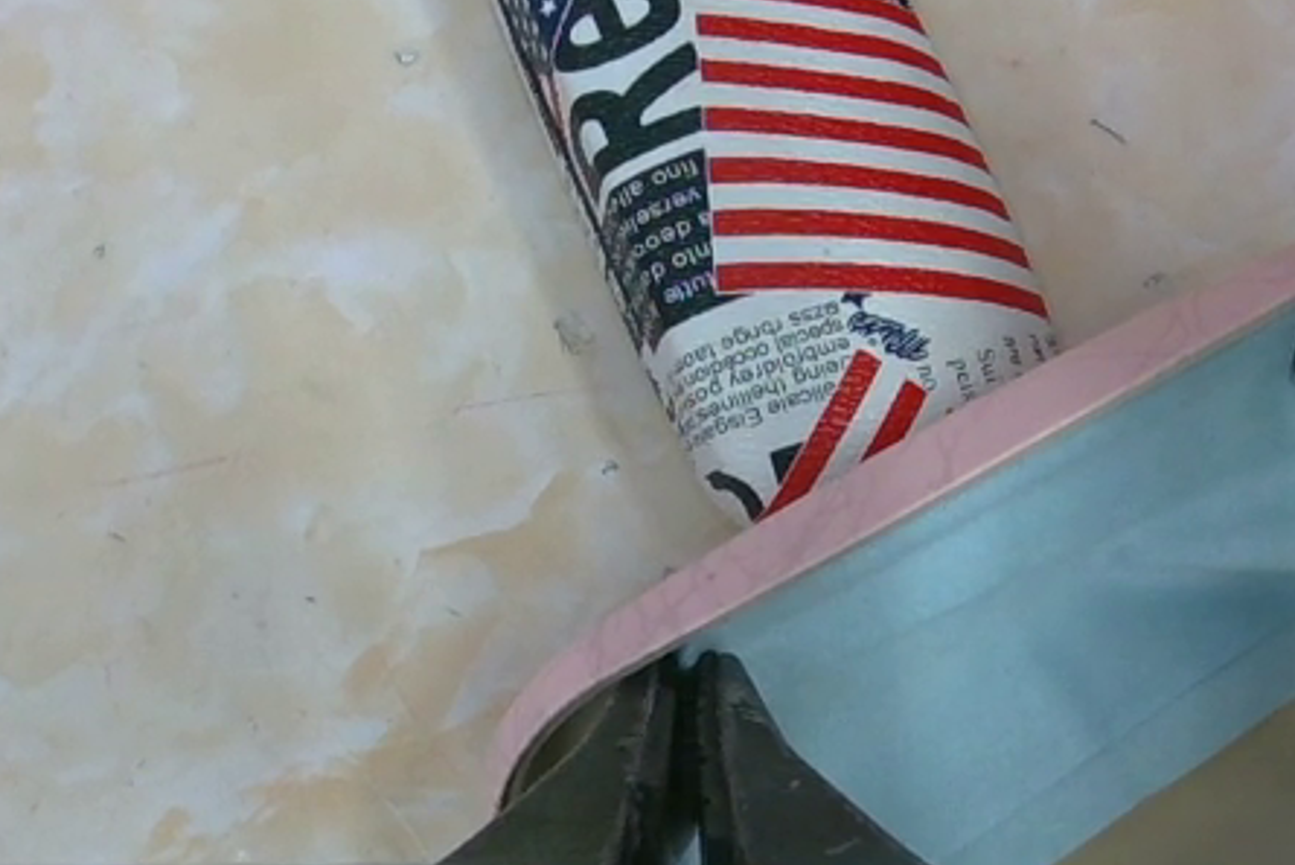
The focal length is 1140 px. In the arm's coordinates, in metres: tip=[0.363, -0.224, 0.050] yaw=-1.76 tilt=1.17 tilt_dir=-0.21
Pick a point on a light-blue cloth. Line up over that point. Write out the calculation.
Light-blue cloth: pixel (1046, 627)
Where the gripper would land: (688, 684)
Error right in the image ≈ 0.054 m
Error up in the image ≈ 0.011 m
Image right, in the arm's axes = (cos(yaw), sin(yaw)) = (cos(-1.76), sin(-1.76)) = (-0.188, -0.982)
Image up, in the arm's axes = (-sin(yaw), cos(yaw)) = (0.982, -0.188)
Move = error right × image right + error up × image up = 0.054 × (-0.188, -0.982) + 0.011 × (0.982, -0.188) = (0.001, -0.055) m
Target = tip + move = (0.363, -0.224) + (0.001, -0.055) = (0.364, -0.279) m
Distance to move = √(0.001² + (-0.055)²) = 0.055 m
Lined up before the move (within 0.02 m)? 0.055 ≥ 0.02, so no
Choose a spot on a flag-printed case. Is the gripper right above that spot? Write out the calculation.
Flag-printed case: pixel (740, 115)
Where the gripper would land: (688, 684)
Error right in the image ≈ 0.007 m
Error up in the image ≈ 0.080 m
Image right, in the arm's axes = (cos(yaw), sin(yaw)) = (cos(-1.76), sin(-1.76)) = (-0.188, -0.982)
Image up, in the arm's axes = (-sin(yaw), cos(yaw)) = (0.982, -0.188)
Move = error right × image right + error up × image up = 0.007 × (-0.188, -0.982) + 0.080 × (0.982, -0.188) = (0.077, -0.022) m
Target = tip + move = (0.363, -0.224) + (0.077, -0.022) = (0.440, -0.246) m
Distance to move = √(0.077² + (-0.022)²) = 0.080 m
Lined up (within 0.02 m)? 0.080 ≥ 0.02, so no
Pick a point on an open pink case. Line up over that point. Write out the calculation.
Open pink case: pixel (958, 461)
Where the gripper would land: (688, 684)
Error right in the image ≈ 0.034 m
Error up in the image ≈ 0.026 m
Image right, in the arm's axes = (cos(yaw), sin(yaw)) = (cos(-1.76), sin(-1.76)) = (-0.188, -0.982)
Image up, in the arm's axes = (-sin(yaw), cos(yaw)) = (0.982, -0.188)
Move = error right × image right + error up × image up = 0.034 × (-0.188, -0.982) + 0.026 × (0.982, -0.188) = (0.019, -0.038) m
Target = tip + move = (0.363, -0.224) + (0.019, -0.038) = (0.382, -0.262) m
Distance to move = √(0.019² + (-0.038)²) = 0.042 m
Lined up before the move (within 0.02 m)? 0.042 ≥ 0.02, so no
